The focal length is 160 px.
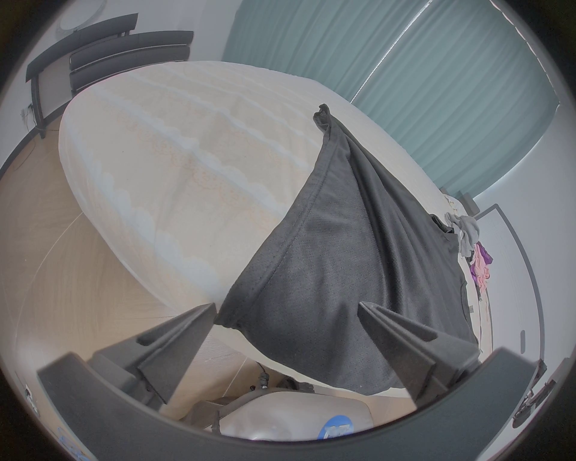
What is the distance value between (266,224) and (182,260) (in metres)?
0.06

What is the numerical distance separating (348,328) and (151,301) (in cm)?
52.8

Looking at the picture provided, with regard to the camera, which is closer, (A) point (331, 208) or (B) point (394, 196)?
(A) point (331, 208)

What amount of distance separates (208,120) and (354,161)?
213mm

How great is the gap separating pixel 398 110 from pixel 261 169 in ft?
5.59

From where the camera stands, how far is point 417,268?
0.541 feet

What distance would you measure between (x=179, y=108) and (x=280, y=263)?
21.4cm

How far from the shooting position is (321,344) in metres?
0.09

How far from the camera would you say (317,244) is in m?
0.12

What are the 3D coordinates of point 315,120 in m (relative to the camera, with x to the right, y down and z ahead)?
(0.053, -0.211, 0.258)

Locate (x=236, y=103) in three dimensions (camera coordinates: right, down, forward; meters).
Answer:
(-0.076, -0.190, 0.184)

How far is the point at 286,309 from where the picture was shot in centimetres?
8.8

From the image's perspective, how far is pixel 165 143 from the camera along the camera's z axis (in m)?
0.11

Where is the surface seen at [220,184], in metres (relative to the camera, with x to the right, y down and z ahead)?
(-0.052, -0.036, 0.112)

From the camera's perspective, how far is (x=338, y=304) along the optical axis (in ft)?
0.33

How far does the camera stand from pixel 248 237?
0.337 ft

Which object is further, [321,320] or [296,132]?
[296,132]

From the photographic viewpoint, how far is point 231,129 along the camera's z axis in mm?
149

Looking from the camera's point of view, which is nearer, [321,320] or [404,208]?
[321,320]

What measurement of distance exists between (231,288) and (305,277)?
4.7 cm

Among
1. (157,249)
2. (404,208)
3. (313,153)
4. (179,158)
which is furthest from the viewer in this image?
(404,208)

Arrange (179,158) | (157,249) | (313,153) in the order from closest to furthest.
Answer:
(157,249) < (179,158) < (313,153)

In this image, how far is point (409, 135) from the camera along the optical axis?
1097 millimetres
